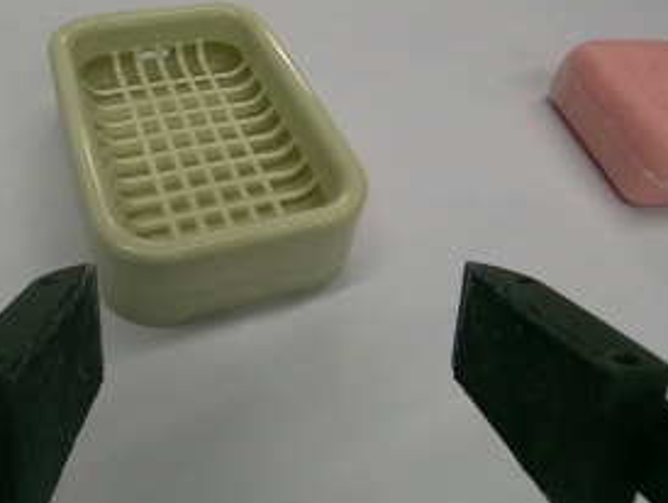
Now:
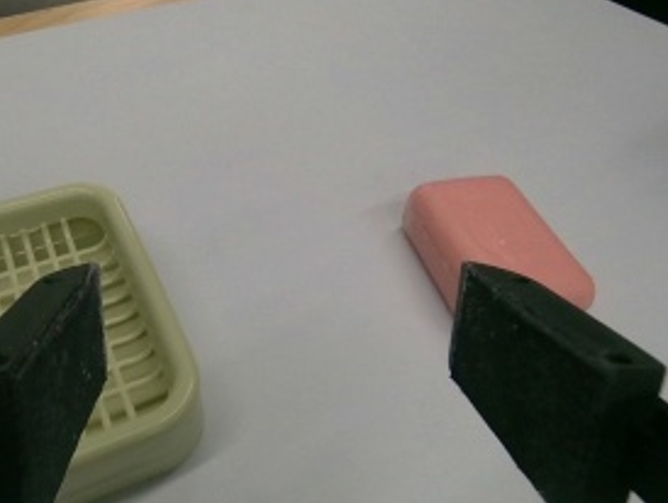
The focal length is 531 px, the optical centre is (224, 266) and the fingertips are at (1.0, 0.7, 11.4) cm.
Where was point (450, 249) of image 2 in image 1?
[619, 104]
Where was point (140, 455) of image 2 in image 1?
[287, 261]
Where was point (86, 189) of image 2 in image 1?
[229, 9]
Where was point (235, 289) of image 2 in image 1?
[371, 138]
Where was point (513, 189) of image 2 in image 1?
out of view
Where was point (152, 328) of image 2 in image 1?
[306, 142]
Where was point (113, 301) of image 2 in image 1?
[254, 121]
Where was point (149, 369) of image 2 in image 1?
[301, 186]
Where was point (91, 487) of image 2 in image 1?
[229, 288]
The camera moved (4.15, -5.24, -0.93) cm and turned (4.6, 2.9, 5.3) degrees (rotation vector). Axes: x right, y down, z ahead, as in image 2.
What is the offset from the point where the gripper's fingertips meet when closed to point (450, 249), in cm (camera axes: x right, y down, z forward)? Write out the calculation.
Match in image 1: (619, 104)
Lens distortion: small
With the camera's turn undone = (619, 104) rotated by (-4.6, -2.9, -5.3) degrees = (557, 122)
Parallax in y = 122 − 249 = -127 px
Pixels from centre = 122 − 266 = -144 px
Depth = (focal length × move down − pixels from centre × move ahead) / parallax = (531 × (-5.24) − (-144) × (-0.93)) / (-127) = (-2782.44 − 133.92) / (-127) = -2916.36 / (-127) = 23.0 cm
Right of the camera = (x − centre x) × depth / focal length = (450 − 224) × 23.0 / 531 = 9.8 cm
Down from the camera = (y − centre y) × depth / focal length = (249 − 266) × 23.0 / 531 = -0.7 cm
From the fingertips = (right, down, depth) − fingertips = (9.8, -0.7, 23.0) − (1.0, 0.7, 11.4) = (8.8, -1.4, 11.6) cm
If I closed now, would that point be between the fingertips? no
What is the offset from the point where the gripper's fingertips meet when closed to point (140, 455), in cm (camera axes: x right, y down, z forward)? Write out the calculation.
Match in image 1: (287, 261)
Lens distortion: small
With the camera's turn undone = (287, 261) rotated by (-4.6, -2.9, -5.3) degrees = (261, 299)
Parallax in y = 299 − 455 = -156 px
Pixels from centre = 299 − 266 = 33 px
Depth = (focal length × move down − pixels from centre × move ahead) / parallax = (531 × (-5.24) − 33 × (-0.93)) / (-156) = (-2782.44 − (-30.69)) / (-156) = -2751.75 / (-156) = 17.6 cm
Right of the camera = (x − centre x) × depth / focal length = (140 − 224) × 17.6 / 531 = -2.8 cm
Down from the camera = (y − centre y) × depth / focal length = (455 − 266) × 17.6 / 531 = 6.3 cm
From the fingertips = (right, down, depth) − fingertips = (-2.8, 6.3, 17.6) − (1.0, 0.7, 11.4) = (-3.8, 5.6, 6.2) cm
If I closed now, would that point be between the fingertips? no
